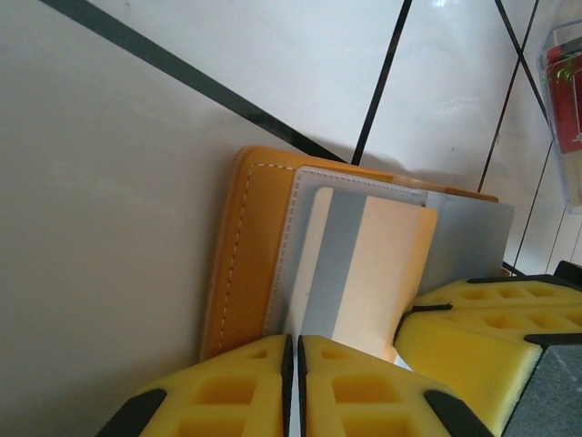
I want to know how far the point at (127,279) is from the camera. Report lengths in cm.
Approx. 7.1 centimetres.
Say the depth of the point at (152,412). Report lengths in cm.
Approx. 5.7 centimetres.
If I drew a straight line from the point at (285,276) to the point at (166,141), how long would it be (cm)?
Approx. 4.1 centimetres.
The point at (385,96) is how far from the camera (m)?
Approx. 0.115 metres.
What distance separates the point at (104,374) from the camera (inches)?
Approx. 2.8 inches.
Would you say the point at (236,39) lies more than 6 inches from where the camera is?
Nope.
